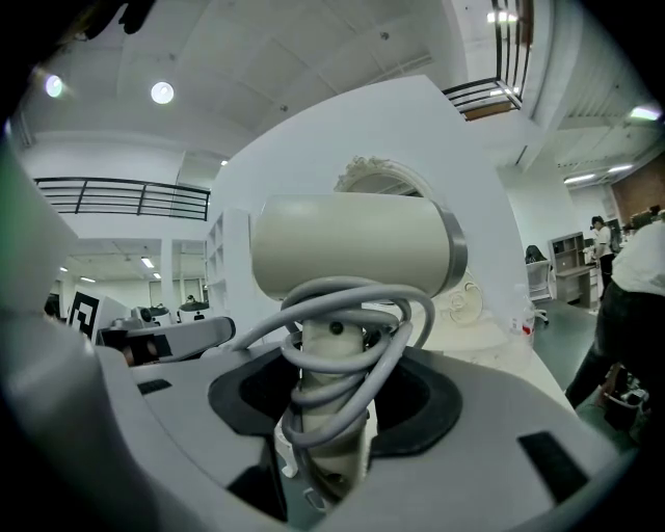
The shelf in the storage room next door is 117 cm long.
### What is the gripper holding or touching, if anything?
A cream hair dryer with a wrapped cord

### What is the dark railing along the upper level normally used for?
It is used to stop people from falling off the edge.

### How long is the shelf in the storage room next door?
117 cm

### Give me the depth of the surface at (416, 218).
About 8 centimeters.

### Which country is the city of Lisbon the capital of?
Lisbon is the capital of Portugal.

### Determine whether the surface at (362, 125) or the hair dryer at (353, 245) is closer to the camera.
The hair dryer at (353, 245).

### What's the distance between the hair dryer at (353, 245) and the surface at (319, 232)?
About 2 centimeters.

### Find the depth of the surface at (231, 182).
About 187 centimeters.

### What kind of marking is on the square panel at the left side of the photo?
It has a blocky black and white pattern.

